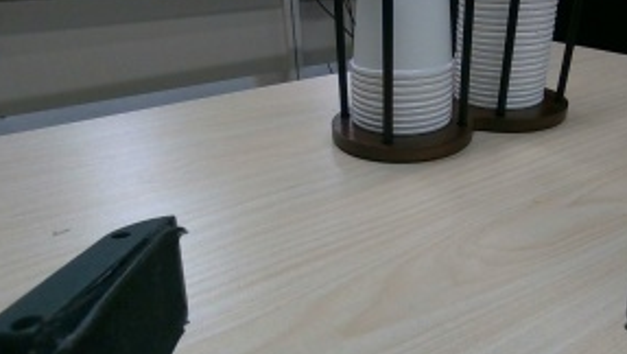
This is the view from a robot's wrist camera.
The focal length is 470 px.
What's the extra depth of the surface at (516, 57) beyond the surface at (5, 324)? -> 11.1 inches
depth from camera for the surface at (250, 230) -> 10.0 inches
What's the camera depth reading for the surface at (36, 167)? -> 13.9 inches
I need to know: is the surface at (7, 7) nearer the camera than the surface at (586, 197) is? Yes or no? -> no
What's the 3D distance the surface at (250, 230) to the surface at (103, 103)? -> 57.1 inches
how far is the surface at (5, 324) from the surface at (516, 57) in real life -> 14.0 inches
